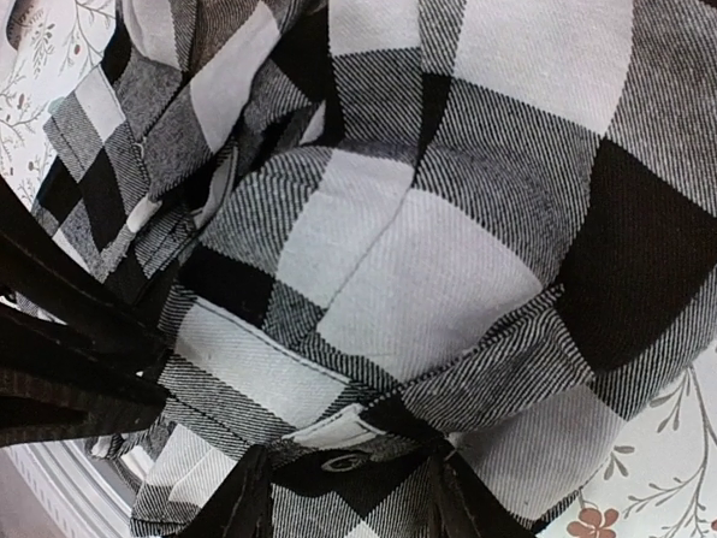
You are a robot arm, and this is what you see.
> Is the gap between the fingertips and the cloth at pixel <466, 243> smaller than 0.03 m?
No.
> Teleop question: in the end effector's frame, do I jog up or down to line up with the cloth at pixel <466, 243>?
Up.
